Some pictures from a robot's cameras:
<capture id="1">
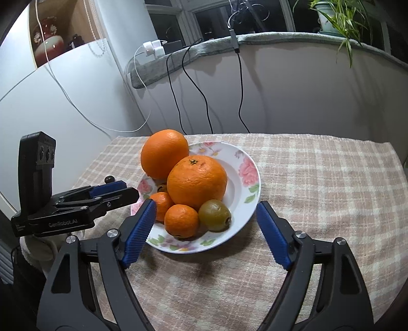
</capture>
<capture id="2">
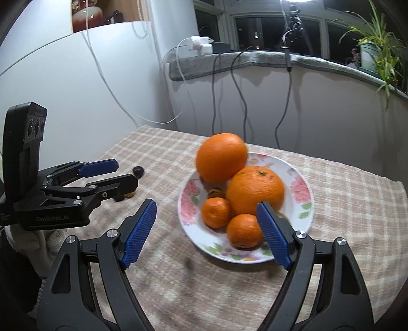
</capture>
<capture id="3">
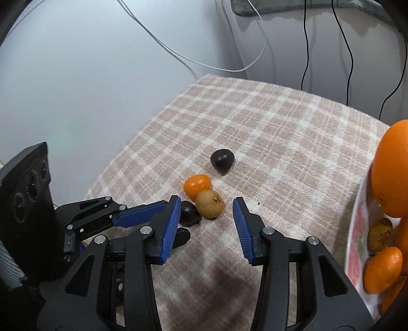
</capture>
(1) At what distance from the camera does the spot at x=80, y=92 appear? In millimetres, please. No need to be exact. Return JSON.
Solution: {"estimate_mm": 189}
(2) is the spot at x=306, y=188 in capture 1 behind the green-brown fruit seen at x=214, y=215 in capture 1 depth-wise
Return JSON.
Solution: {"estimate": true}
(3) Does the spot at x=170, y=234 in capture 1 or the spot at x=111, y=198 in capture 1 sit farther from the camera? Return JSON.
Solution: {"estimate": "spot at x=170, y=234 in capture 1"}
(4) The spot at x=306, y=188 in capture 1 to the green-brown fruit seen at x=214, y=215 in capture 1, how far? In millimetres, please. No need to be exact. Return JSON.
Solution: {"estimate_mm": 132}
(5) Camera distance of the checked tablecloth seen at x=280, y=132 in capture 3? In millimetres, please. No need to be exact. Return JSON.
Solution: {"estimate_mm": 168}
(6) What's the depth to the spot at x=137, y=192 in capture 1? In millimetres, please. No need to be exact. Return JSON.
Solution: {"estimate_mm": 166}
